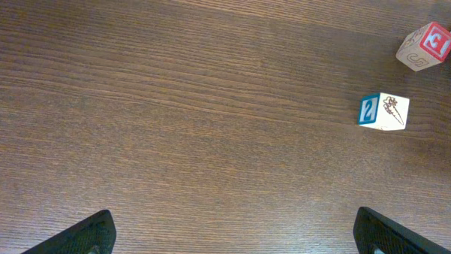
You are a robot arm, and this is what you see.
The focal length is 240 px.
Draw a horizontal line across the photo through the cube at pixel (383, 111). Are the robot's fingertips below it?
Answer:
yes
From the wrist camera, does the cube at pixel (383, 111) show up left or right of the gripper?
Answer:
right
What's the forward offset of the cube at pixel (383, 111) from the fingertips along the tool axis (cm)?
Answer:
14.4 centimetres
